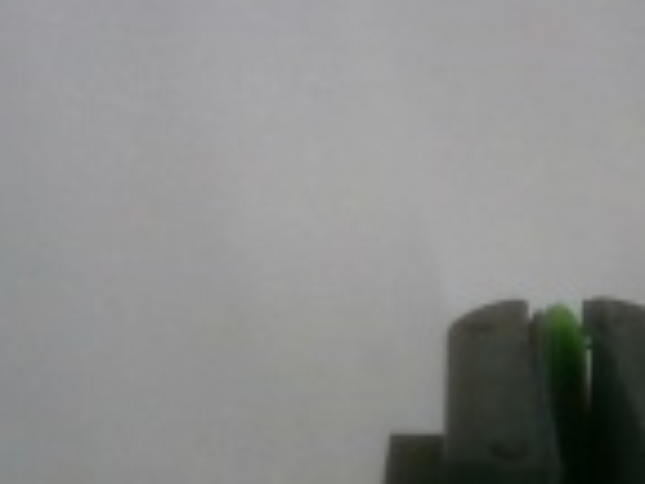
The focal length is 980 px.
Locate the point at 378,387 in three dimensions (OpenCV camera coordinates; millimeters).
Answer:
(9, 23, 154)

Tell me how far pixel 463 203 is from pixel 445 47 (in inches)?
1.07

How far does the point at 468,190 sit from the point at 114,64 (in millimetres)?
63

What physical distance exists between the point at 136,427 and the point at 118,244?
30 mm

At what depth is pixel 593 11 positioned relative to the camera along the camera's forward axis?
0.533 ft

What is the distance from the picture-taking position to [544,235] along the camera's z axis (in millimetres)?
155

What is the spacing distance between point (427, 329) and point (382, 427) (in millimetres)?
17

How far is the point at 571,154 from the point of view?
0.517 feet

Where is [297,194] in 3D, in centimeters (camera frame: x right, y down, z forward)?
(-0.3, -0.8, 16.2)

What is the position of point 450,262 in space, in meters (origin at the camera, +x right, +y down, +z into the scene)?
(0.021, 0.003, 0.156)

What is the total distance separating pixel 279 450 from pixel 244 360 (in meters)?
0.015

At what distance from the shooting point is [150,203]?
0.166 meters

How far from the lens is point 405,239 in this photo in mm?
158

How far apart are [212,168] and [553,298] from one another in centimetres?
6.0

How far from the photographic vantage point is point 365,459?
15.1 cm

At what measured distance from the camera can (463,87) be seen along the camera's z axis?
0.163m

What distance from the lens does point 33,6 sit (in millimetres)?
176

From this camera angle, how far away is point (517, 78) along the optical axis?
162mm
